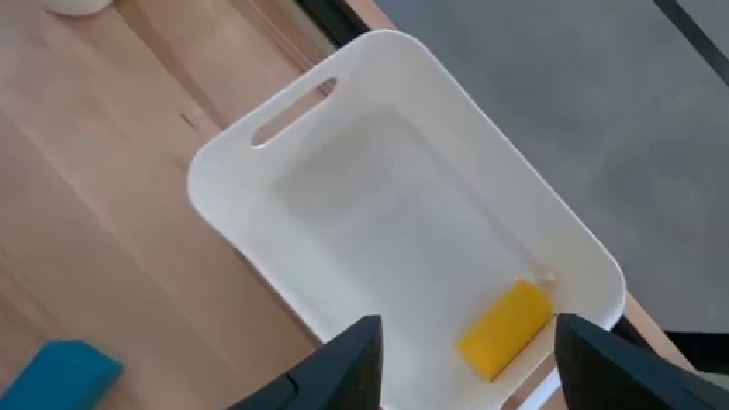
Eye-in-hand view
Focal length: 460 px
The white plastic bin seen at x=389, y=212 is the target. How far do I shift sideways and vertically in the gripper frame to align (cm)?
3.9 centimeters left / 2.4 centimeters down.

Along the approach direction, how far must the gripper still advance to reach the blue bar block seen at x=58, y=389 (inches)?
3.5 inches.

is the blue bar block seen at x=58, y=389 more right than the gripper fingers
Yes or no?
No.

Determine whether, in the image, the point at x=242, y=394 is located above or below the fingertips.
Below.

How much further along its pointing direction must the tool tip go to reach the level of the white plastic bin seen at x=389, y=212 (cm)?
19.5 centimeters.

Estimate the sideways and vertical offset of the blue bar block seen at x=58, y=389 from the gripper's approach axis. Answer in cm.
19.6 centimeters left / 8.5 centimeters down.

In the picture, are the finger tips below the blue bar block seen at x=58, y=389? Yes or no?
No.

